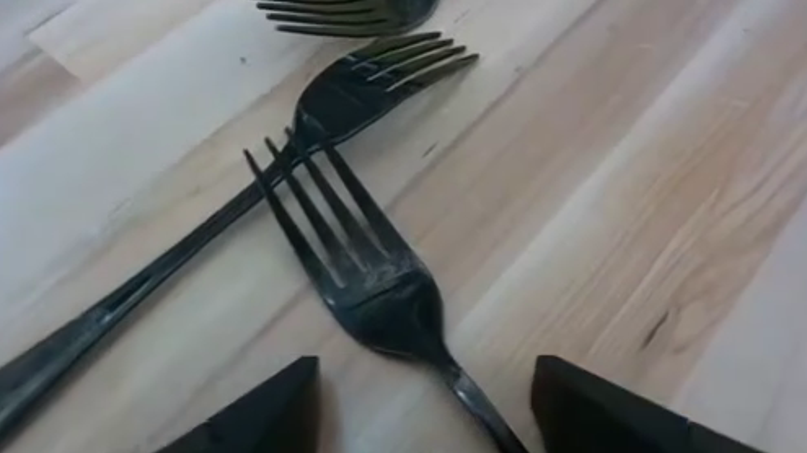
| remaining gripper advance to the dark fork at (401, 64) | 44 mm |
